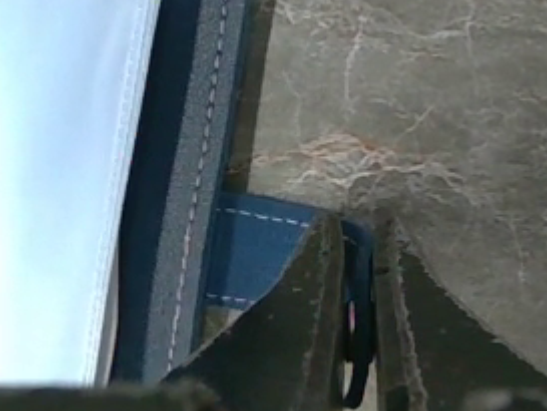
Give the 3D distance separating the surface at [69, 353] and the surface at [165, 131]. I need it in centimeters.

4.3 centimetres

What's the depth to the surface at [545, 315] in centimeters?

15.3 centimetres, roughly.

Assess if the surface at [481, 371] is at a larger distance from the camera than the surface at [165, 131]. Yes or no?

No

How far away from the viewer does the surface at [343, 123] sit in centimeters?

Looks like 15.2 centimetres.

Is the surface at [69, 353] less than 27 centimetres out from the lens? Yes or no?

Yes

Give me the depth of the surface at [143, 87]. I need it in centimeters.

I'd estimate 14.6 centimetres.

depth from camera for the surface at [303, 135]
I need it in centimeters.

Roughly 15.4 centimetres from the viewpoint.

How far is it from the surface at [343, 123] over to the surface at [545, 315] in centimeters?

I get 5.0 centimetres.

